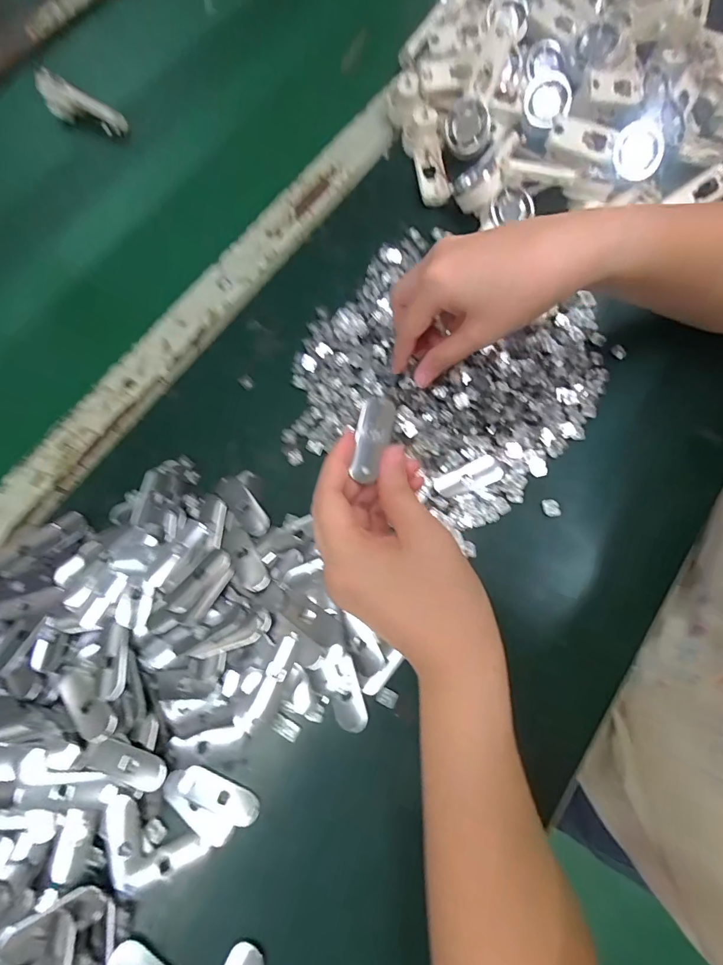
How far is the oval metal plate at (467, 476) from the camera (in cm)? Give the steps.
Endpoints: (437, 494), (499, 464)
Actual size ≈ 5.1 cm
Size in the image = √((499 - 437)² + (494 - 464)²) = 69 px
Focal length ≈ 440 px
Distance from the camera = focal length × actual size / size in the image = 440 × 5.1 / 69 = 32.5 cm
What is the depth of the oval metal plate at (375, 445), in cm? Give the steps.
Endpoints: (381, 395), (362, 485)
Actual size ≈ 5.1 cm
Size in the image = √((381 - 362)² + (485 - 395)²) = 92 px
Distance from the camera = focal length × actual size / size in the image = 440 × 5.1 / 92 = 24.4 cm
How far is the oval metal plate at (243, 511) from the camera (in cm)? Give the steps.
Endpoints: (223, 479), (265, 534)
Actual size ≈ 5.2 cm
Size in the image = √((265 - 223)² + (534 - 479)²) = 69 px
Distance from the camera = focal length × actual size / size in the image = 440 × 5.2 / 69 = 33.2 cm
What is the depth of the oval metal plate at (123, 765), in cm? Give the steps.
Endpoints: (85, 749), (164, 782)
Actual size ≈ 5.3 cm
Size in the image = √((164 - 85)² + (782 - 749)²) = 86 px
Distance from the camera = focal length × actual size / size in the image = 440 × 5.3 / 86 = 27.1 cm
